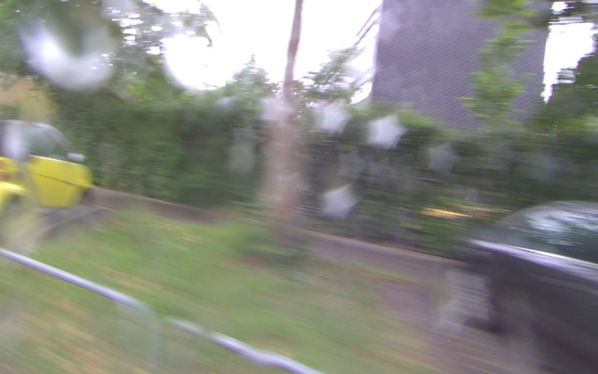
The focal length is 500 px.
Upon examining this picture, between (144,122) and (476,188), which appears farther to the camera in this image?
(144,122)

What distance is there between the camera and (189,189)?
455 inches

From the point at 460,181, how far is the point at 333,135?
2.53m

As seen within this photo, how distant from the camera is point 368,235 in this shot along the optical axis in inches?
364

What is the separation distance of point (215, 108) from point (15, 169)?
212 inches

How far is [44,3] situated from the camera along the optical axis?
11292 millimetres

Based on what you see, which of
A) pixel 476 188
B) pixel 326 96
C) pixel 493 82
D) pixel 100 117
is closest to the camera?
pixel 476 188

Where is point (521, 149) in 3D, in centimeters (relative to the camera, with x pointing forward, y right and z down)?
(793, 352, -57)

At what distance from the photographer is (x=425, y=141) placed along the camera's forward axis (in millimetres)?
8850

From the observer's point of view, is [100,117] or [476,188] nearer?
[476,188]

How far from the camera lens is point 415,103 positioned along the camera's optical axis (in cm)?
2997

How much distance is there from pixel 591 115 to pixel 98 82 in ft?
43.6

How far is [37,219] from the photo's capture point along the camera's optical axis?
22.8 ft

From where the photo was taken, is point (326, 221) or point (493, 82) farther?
point (493, 82)

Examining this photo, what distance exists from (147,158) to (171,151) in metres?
0.80

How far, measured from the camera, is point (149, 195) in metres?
12.4

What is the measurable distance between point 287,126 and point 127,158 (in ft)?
25.7

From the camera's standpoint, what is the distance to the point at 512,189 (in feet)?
26.3

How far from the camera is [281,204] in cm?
615

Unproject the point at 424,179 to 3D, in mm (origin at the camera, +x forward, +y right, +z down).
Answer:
(9799, 2446, -137)

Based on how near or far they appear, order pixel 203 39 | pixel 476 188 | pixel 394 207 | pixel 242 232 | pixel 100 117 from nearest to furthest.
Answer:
pixel 242 232 → pixel 476 188 → pixel 394 207 → pixel 100 117 → pixel 203 39

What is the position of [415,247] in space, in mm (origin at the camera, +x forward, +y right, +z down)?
(9682, 2241, 1106)

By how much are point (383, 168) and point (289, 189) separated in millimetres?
3480
